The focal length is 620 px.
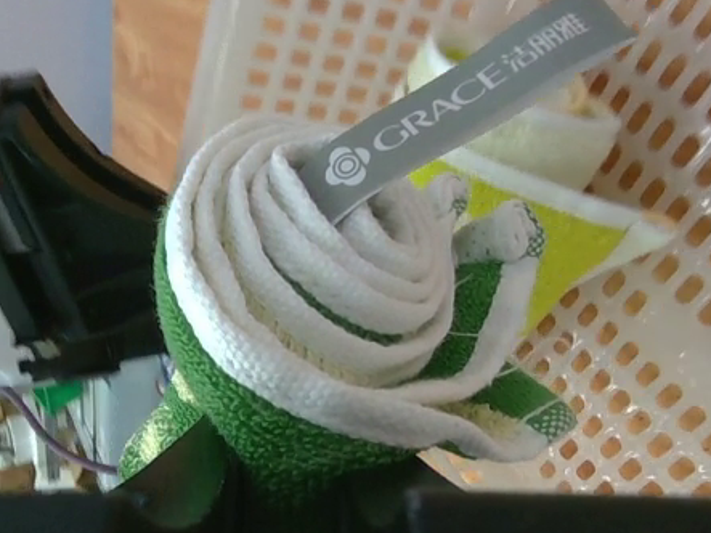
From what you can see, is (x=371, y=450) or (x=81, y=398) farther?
(x=81, y=398)

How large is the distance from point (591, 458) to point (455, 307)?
0.562 feet

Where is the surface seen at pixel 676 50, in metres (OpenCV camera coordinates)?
(0.101, -0.068, 0.209)

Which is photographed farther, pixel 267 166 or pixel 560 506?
pixel 267 166

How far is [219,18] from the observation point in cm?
23.2

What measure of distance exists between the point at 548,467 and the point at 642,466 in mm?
43

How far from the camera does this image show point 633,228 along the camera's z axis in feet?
0.650

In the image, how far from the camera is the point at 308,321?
86 millimetres

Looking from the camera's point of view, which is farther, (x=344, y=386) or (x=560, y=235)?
(x=560, y=235)

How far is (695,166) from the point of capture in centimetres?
20.7

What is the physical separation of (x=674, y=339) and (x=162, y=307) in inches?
7.35

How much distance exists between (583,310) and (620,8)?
0.349ft

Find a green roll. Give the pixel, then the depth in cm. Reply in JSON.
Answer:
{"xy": [273, 384], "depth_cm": 8.0}

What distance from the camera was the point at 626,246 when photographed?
203 mm

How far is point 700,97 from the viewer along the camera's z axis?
204 mm

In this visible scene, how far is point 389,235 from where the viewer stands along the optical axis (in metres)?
0.102

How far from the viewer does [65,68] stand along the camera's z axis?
28.01 inches

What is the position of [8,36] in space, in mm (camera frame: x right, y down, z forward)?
(-383, -256, 664)
